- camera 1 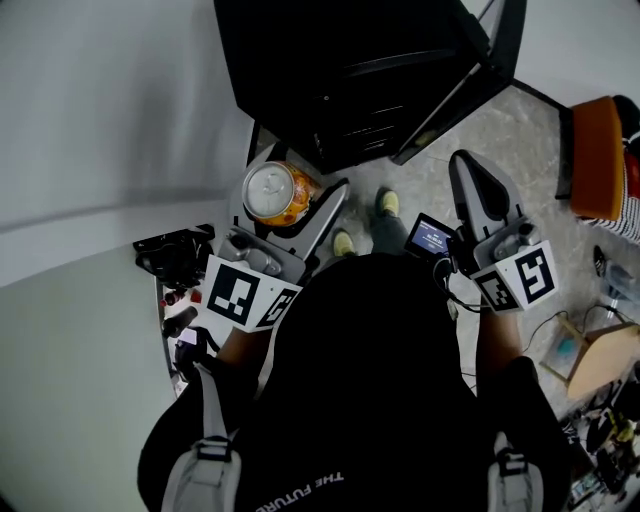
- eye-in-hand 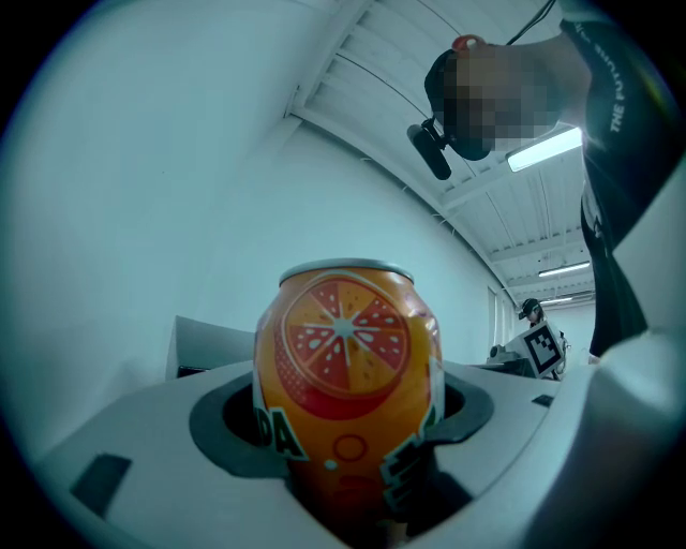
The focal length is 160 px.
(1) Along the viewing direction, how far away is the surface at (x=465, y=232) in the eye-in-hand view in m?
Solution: 2.10
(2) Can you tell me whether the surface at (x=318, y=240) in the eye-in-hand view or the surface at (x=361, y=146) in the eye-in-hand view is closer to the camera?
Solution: surface at (x=318, y=240) in the eye-in-hand view
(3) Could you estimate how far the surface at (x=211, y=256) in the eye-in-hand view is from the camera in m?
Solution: 0.71
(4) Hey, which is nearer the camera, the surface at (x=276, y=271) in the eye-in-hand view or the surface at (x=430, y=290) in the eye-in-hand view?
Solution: surface at (x=276, y=271) in the eye-in-hand view
